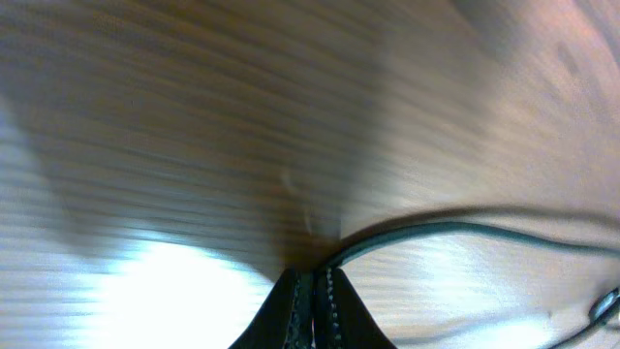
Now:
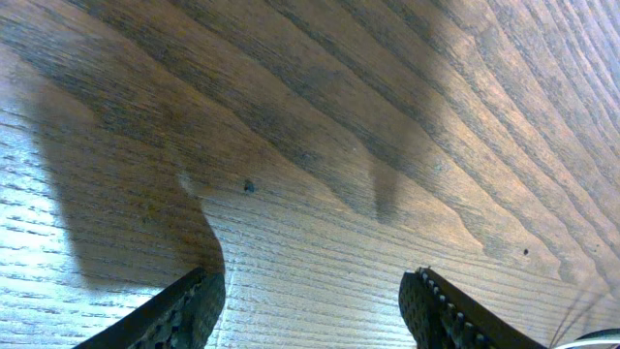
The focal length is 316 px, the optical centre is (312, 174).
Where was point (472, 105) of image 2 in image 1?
out of view
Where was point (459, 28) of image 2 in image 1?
out of view
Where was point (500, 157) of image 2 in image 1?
out of view
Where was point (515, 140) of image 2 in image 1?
out of view
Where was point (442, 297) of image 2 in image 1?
on the gripper
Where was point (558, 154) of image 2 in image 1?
out of view
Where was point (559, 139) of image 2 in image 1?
out of view
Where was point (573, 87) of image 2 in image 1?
out of view
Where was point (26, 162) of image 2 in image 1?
out of view
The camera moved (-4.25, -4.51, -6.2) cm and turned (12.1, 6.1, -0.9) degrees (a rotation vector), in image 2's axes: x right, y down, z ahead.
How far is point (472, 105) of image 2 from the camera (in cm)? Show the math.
Match in image 1: out of view, so can't triangulate
Depth ≈ 11.5 cm
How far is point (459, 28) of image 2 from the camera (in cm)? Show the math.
Match in image 1: out of view, so can't triangulate
Depth ≈ 10.1 cm
